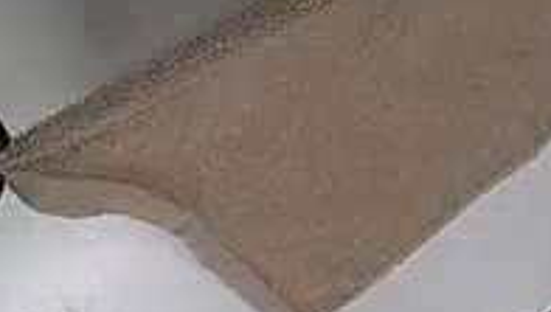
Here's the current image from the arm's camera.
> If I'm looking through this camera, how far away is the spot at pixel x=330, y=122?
Estimated at 0.349 m.
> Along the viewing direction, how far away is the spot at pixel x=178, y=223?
About 0.334 m from the camera.
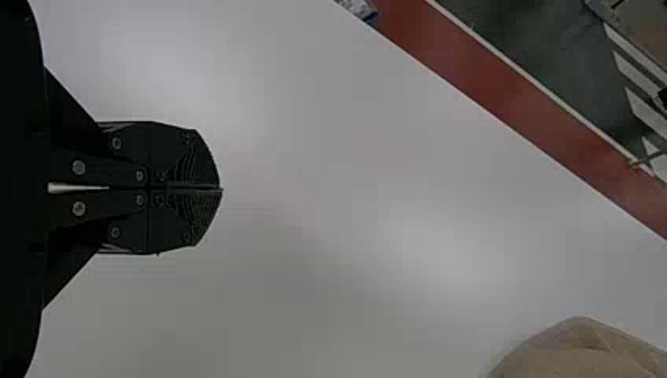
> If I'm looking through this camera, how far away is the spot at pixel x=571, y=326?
Estimated at 0.393 m.
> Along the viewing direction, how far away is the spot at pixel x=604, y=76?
About 3.714 m from the camera.
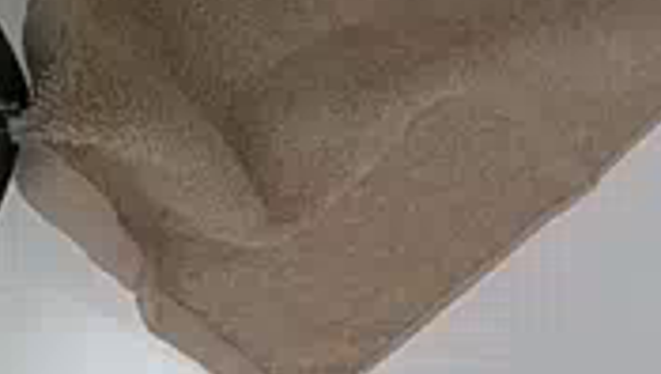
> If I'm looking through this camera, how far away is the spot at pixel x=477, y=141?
Estimated at 0.379 m.
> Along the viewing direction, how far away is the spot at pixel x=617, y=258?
About 0.474 m from the camera.
